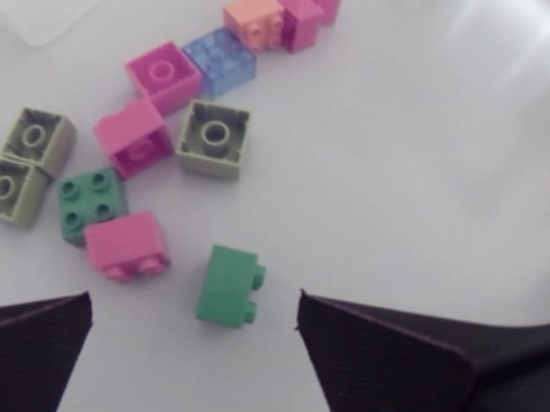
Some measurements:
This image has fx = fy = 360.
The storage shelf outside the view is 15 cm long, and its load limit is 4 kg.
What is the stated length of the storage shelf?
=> 15 cm
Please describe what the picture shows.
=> The picture shows toy building bricks in several colours scattered on a pale surface, with two dark gripper fingers at the lower edge.
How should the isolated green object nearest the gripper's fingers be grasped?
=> Gently, by its opposite flat sides.
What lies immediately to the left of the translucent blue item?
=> A pink toy brick lies immediately to the left of the translucent blue item.
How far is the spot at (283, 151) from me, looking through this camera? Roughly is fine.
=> 20 cm
